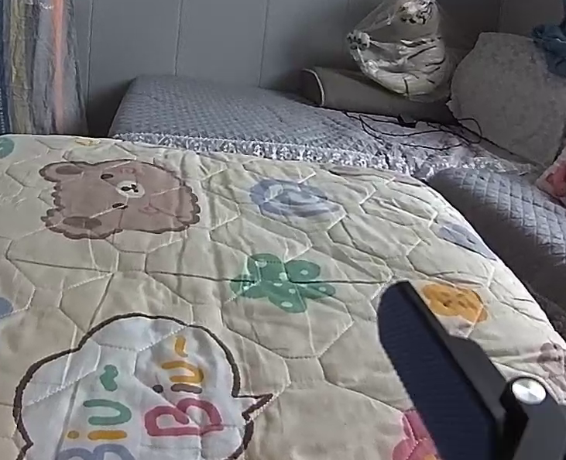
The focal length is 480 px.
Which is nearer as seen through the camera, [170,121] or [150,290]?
[150,290]

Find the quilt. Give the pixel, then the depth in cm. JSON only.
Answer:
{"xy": [156, 252], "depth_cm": 44.7}

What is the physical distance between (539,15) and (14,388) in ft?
8.52

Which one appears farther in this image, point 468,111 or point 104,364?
point 468,111

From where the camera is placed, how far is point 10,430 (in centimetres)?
22.5

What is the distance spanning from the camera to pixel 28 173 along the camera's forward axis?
555mm

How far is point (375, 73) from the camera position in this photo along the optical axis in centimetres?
197.3

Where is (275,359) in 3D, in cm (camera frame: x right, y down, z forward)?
(-0.3, 9.5, 34.2)

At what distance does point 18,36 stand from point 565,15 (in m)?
2.15

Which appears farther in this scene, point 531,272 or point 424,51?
point 424,51

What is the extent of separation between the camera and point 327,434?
27.8 centimetres

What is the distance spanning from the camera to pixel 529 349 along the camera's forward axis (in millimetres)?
365

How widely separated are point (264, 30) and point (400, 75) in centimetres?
65.3

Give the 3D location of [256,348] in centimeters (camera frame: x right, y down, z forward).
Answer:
(-1.7, 8.9, 35.1)

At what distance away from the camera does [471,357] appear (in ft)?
0.29

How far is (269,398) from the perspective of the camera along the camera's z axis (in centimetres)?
30.4

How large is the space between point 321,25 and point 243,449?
2137 mm

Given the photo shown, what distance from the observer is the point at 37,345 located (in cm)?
29.7
